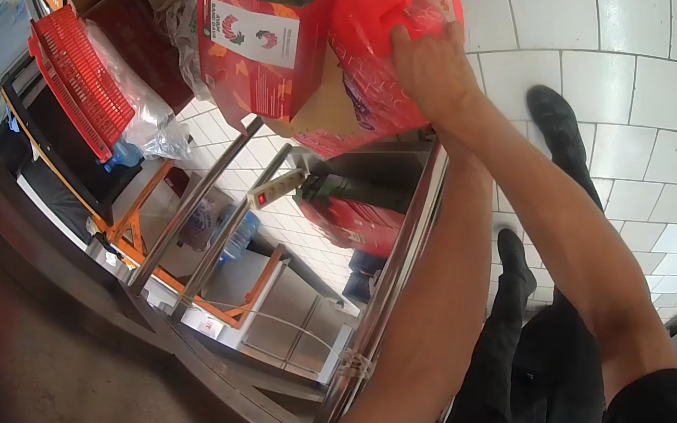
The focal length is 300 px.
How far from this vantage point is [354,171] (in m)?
0.87

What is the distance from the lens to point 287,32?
0.907 ft

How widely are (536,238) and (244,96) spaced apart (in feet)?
1.27

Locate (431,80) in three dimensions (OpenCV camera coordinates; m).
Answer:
(0.085, -0.122, 0.248)

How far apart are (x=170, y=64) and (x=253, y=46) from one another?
1.243 feet

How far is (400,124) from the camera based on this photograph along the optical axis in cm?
47.7

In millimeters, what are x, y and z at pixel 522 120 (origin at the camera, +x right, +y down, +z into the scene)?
(480, -235, 640)

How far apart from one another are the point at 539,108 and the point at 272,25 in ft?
1.97

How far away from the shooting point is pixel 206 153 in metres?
1.73

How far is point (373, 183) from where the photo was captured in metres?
0.82

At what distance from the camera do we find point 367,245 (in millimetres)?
962

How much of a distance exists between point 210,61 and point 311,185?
2.011 ft

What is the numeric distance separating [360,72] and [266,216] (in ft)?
6.22

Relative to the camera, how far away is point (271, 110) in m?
0.38

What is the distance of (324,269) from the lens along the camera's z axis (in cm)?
245.8

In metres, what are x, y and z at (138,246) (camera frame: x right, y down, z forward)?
(-1.187, 0.222, 1.452)

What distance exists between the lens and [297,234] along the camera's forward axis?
218.6 centimetres

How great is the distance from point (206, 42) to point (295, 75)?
15.3 cm
